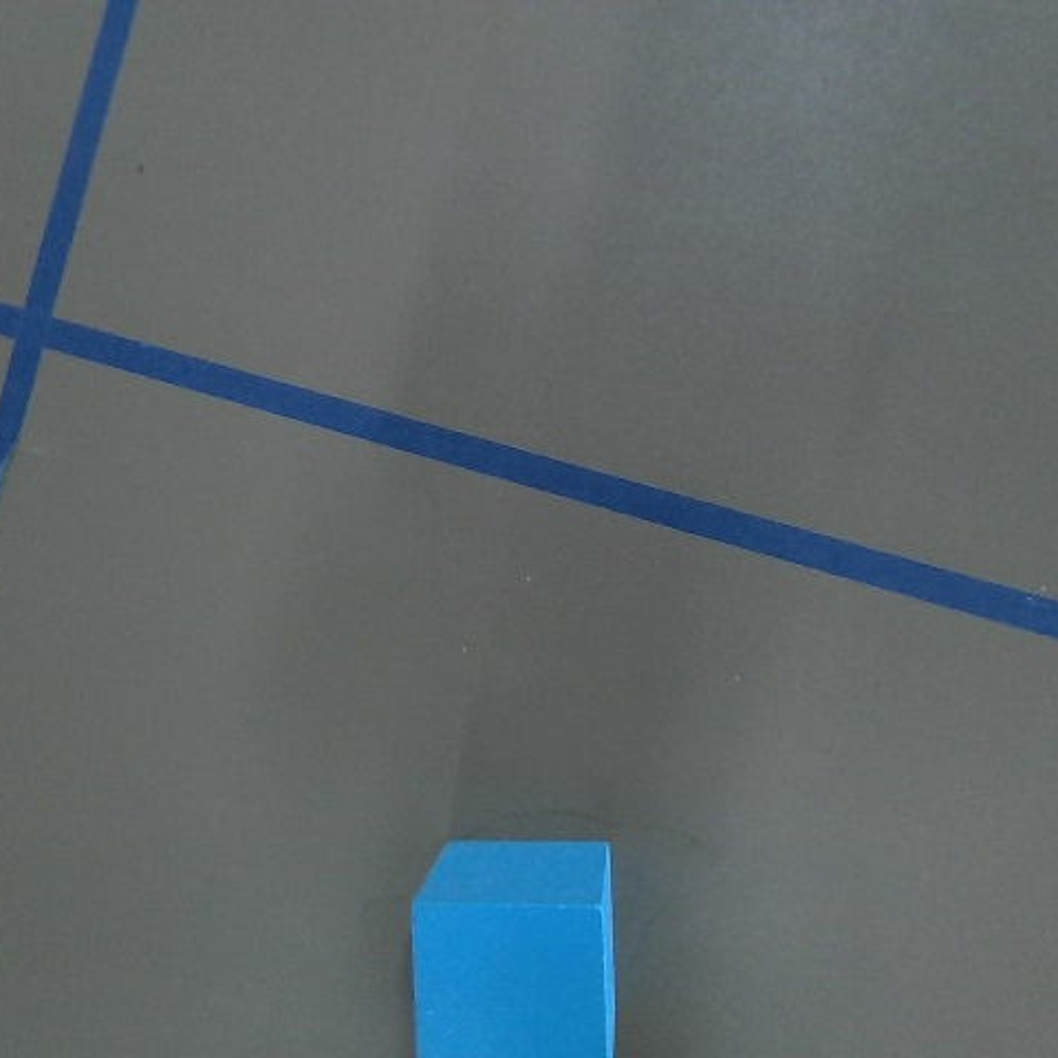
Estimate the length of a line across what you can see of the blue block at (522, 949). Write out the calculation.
Physical size: about 4.9 cm
Edges: (415, 949), (611, 949)
Size in the image = 611 - 415 = 196 px
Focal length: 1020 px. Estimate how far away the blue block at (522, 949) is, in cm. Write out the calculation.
Distance from the camera = focal length * physical size / size in the image = 1020 * 4.9 / 196 = 25.5 cm
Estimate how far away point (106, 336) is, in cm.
31.9
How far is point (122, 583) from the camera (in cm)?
32.0
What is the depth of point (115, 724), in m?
0.320
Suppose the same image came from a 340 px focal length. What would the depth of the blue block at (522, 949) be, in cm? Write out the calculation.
Distance from the camera = focal length * physical size / size in the image = 340 * 4.9 / 196 = 8.5 cm
